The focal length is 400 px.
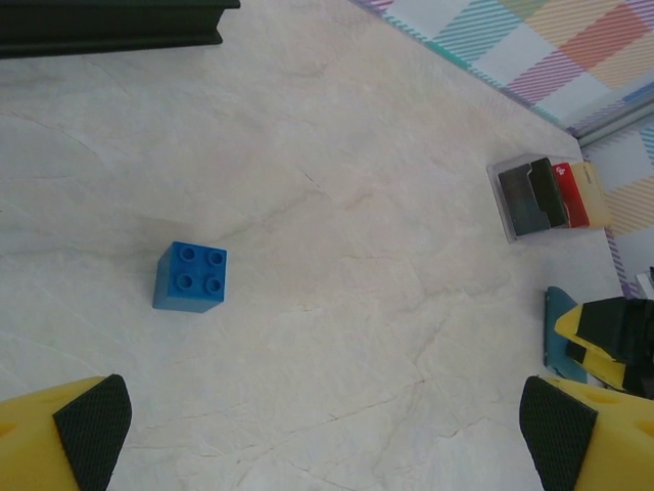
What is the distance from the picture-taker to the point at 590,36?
0.576 m

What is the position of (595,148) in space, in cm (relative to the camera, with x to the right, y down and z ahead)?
(53.6, -19.1, 77.6)

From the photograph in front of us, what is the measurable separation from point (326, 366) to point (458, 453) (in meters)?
0.151

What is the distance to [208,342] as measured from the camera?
0.839ft

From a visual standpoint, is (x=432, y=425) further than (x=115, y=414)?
Yes

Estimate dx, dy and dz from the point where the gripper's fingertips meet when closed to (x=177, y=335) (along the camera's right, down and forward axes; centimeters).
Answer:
(-8.9, 1.9, 15.4)

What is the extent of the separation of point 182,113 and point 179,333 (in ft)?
0.532

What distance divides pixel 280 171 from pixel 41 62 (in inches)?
6.83

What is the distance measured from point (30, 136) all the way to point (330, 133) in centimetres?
23.5

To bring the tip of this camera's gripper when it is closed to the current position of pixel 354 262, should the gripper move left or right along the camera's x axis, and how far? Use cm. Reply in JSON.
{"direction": "right", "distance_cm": 2.7}

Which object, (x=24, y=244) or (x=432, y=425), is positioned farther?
(x=432, y=425)

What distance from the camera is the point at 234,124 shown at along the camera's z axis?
321 millimetres

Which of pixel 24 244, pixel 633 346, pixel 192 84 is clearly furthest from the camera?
pixel 633 346

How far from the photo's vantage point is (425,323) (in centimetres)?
36.9

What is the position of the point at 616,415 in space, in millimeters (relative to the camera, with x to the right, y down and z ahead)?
(51, 29, 69)

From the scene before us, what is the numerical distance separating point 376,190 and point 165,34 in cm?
22.1

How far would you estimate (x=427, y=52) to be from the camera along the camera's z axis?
0.531 meters

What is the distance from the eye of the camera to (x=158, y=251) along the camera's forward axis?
256 mm

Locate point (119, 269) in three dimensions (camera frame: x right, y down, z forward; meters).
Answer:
(-0.121, 0.014, 0.240)

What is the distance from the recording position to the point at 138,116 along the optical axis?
0.277 m

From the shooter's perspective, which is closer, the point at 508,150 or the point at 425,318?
the point at 425,318

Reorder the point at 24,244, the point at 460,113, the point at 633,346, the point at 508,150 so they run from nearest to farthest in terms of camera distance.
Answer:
the point at 24,244 → the point at 633,346 → the point at 460,113 → the point at 508,150

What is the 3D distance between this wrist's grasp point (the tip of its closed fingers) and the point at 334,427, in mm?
214

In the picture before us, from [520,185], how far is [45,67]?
49.0 cm

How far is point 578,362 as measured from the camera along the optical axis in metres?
0.455

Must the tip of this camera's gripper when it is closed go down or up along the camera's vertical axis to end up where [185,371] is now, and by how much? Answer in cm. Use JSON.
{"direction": "down", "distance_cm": 4.1}

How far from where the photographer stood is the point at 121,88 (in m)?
0.276
